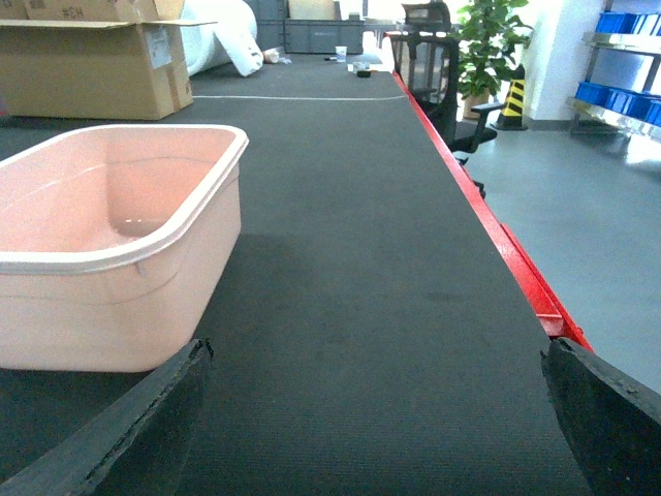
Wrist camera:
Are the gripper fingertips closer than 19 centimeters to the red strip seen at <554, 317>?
No.
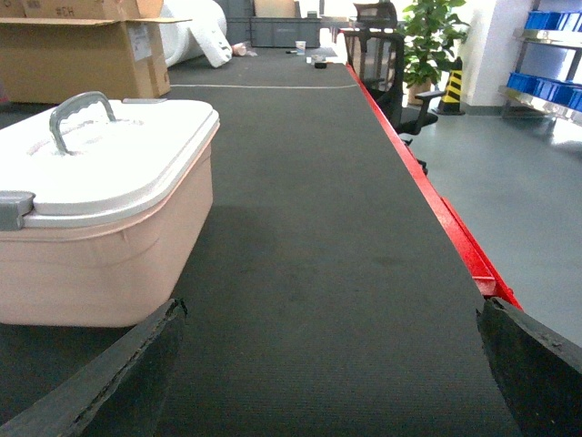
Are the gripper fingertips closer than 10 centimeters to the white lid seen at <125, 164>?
No.
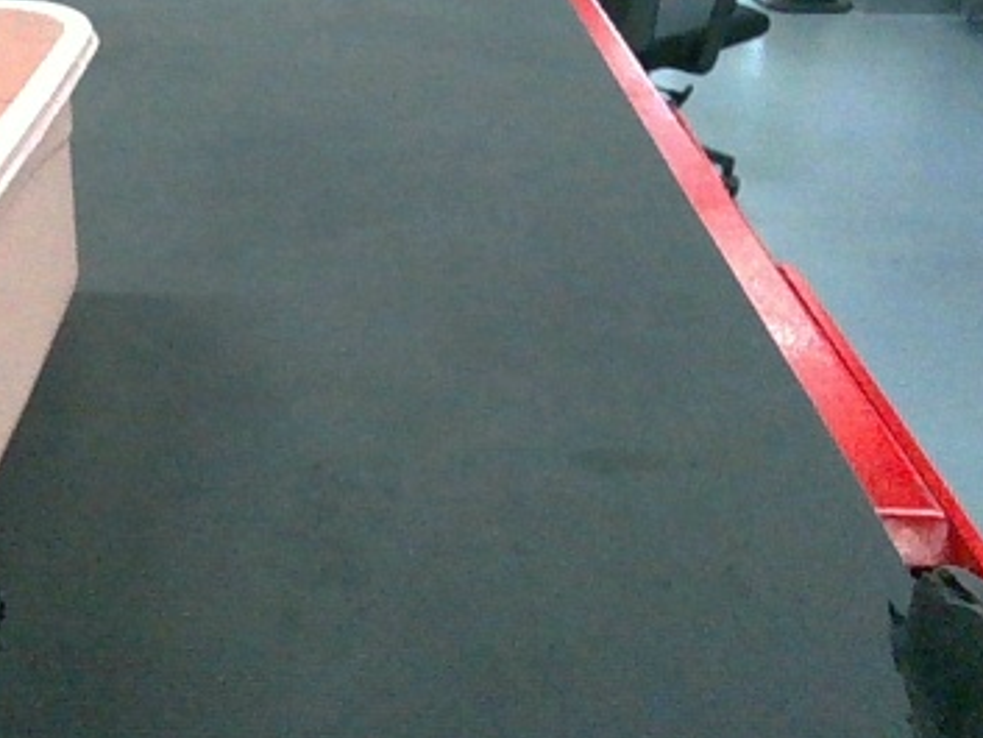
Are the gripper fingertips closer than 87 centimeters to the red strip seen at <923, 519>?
Yes.
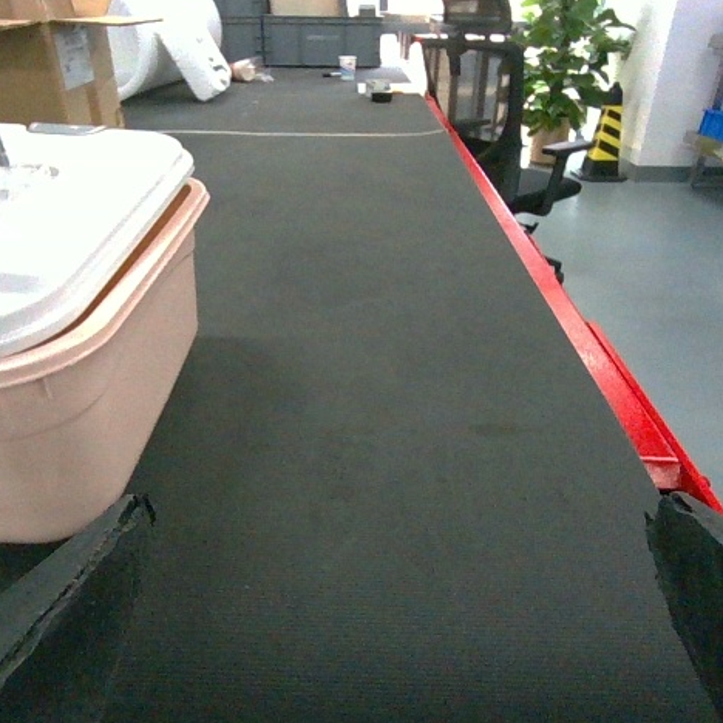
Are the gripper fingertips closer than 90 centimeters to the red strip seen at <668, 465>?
Yes.
